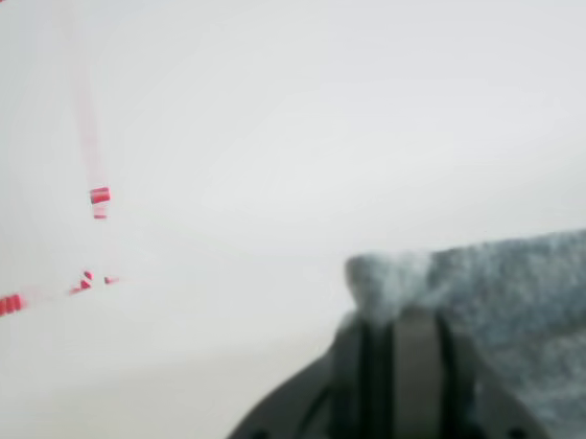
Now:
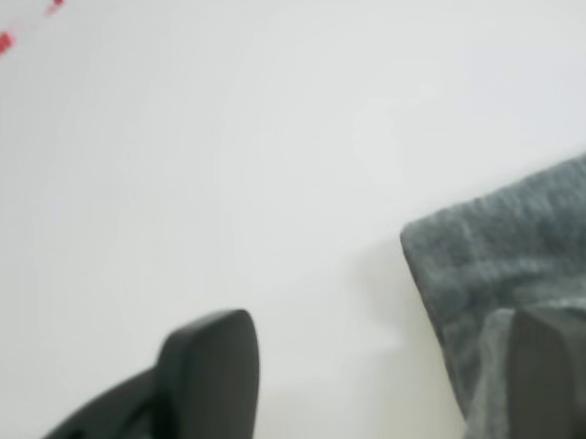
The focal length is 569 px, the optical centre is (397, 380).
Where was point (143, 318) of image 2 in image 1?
out of view
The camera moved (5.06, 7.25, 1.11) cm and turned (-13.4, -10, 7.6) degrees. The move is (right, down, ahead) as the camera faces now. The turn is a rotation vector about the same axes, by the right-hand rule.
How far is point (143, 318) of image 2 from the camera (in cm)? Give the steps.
Match in image 1: out of view, so can't triangulate
Depth by eye ≈ 26.0 cm
